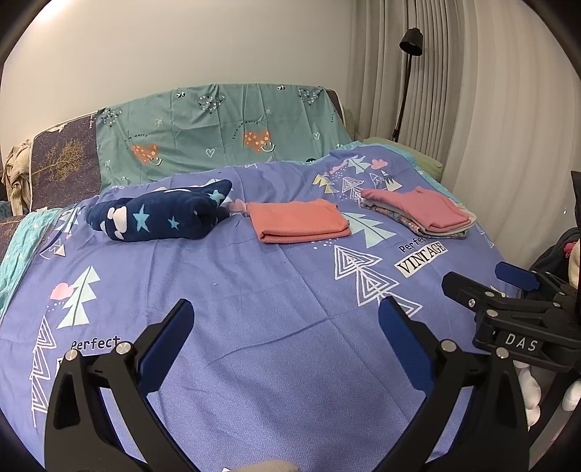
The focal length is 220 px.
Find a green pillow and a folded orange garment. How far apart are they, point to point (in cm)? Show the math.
Green pillow: at (430, 165), depth ≈ 86.0 cm
Folded orange garment: at (300, 220), depth ≈ 45.8 cm
Difference in the image plane ≈ 70.8 cm
Depth difference = 86.0 − 45.8 = 40.2 cm
Total distance = √(difference in the image plane² + depth difference²) = √(70.8² + 40.2²) = 81.4 cm
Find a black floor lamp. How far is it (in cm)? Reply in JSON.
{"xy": [409, 73], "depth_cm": 91.3}
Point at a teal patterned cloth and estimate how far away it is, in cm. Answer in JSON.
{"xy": [225, 131], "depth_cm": 101.3}
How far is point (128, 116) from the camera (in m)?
0.795
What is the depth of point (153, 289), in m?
0.299
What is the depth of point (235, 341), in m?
0.250
